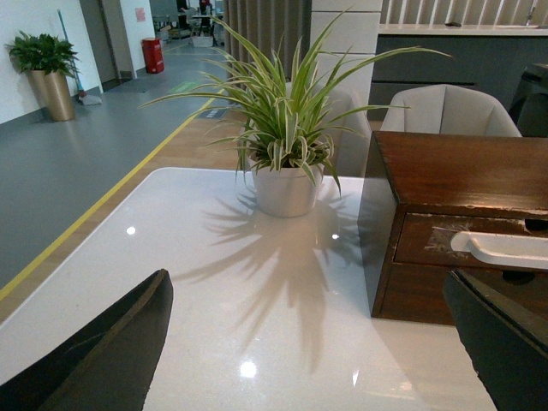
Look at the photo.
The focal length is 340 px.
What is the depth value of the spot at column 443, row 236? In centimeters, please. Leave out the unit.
42.0
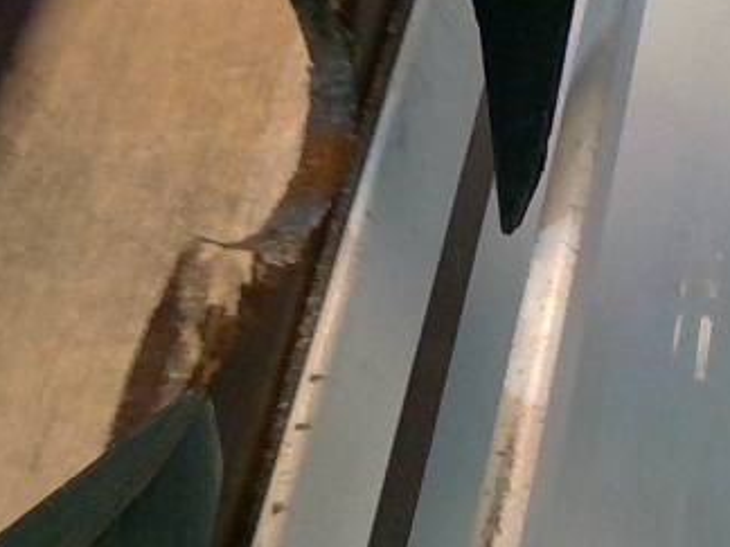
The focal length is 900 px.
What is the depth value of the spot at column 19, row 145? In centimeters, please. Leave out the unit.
25.7
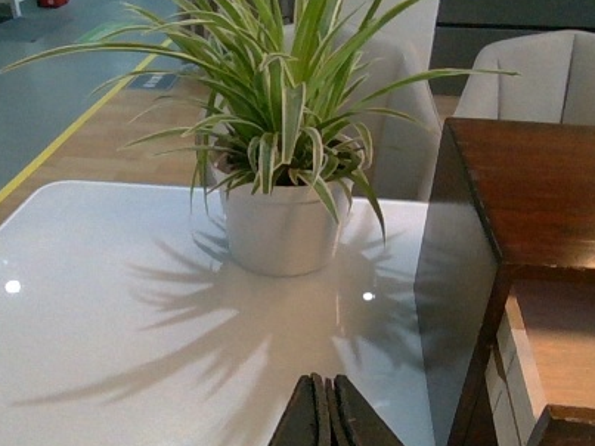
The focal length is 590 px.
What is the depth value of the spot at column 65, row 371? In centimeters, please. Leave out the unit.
55.8
